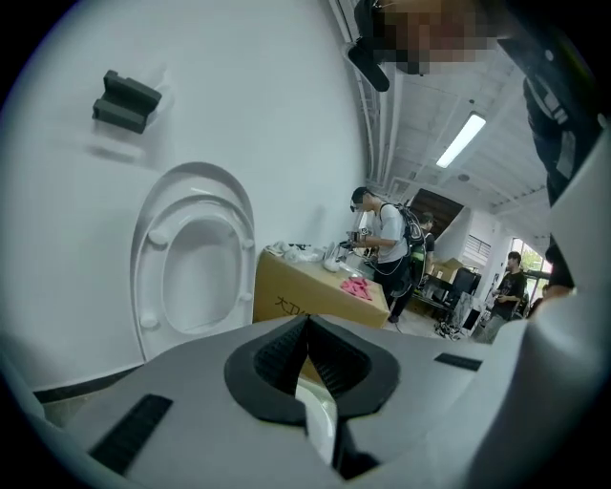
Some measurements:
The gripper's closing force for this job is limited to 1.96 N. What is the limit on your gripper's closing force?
1.96 N

Which is the far one, the raised lid located at (x=196, y=259) or the point at (x=439, y=237)?
the point at (x=439, y=237)

i need the depth for the point at (x=332, y=111)
In cm, please.
104.5 centimeters

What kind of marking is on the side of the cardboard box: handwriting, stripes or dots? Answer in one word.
Handwriting

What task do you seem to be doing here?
You seem to be practising a bathroom chore around a toilet, though the exact step isn't clear.

Is the point at (x=427, y=308) or is the point at (x=238, y=291) the farther one from the camera?
the point at (x=427, y=308)

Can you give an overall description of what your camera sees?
A white toilet seat stands upright against a white wall, with a dark holder-like fitting mounted above it to the left. To the right, a cardboard box has a pink item and white items on top, and several people are in the room beyond. Your grey gripper fills the bottom of the view.

Any idea how far the raised lid located at (x=196, y=259) is from the point at (x=254, y=336) (cm)?
39.7 centimeters

